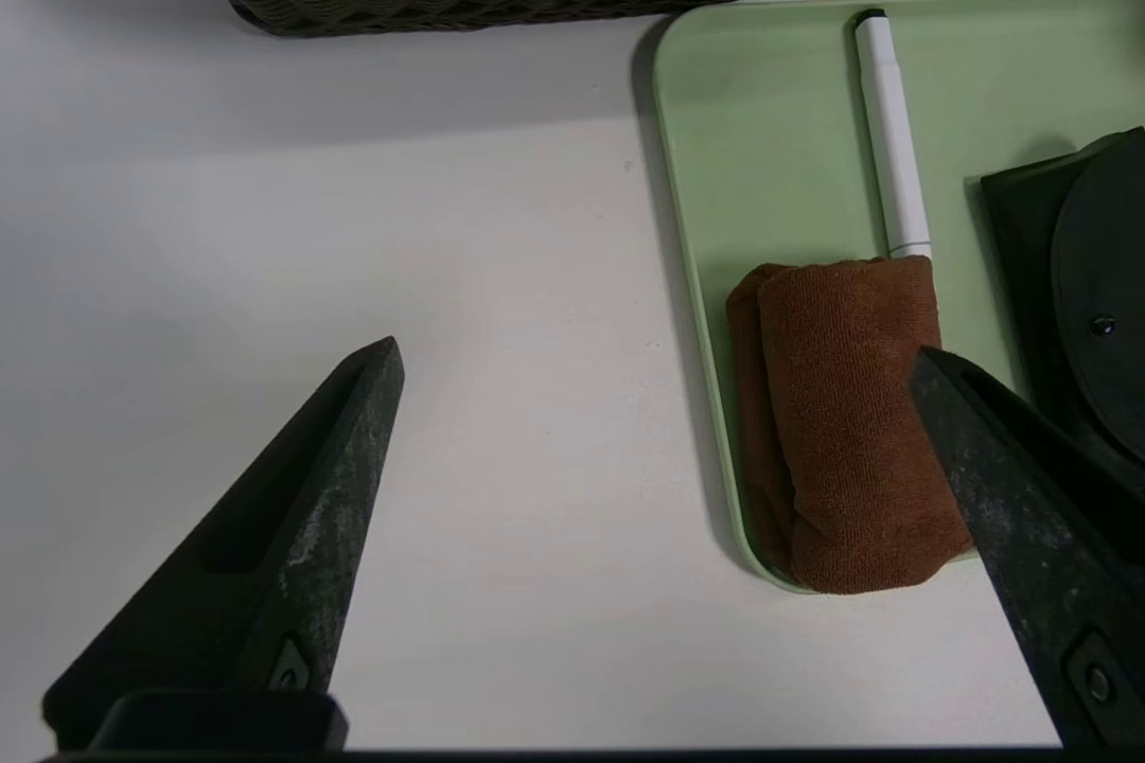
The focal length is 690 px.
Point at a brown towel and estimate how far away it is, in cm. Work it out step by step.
Location: (859, 526)
Opposite edges: (820, 265), (867, 591)
Span in the image = √((867 − 820)² + (591 − 265)²) = 329 px
Real span ≈ 12.4 cm
Distance from the camera = focal length × real span / span in the image = 690 × 12.4 / 329 = 26.0 cm
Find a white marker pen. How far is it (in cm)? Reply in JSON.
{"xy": [882, 81], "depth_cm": 32.0}
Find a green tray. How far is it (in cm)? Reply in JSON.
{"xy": [1038, 75], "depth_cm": 35.2}
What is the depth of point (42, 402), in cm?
25.8
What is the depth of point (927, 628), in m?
0.311
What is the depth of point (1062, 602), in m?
0.083
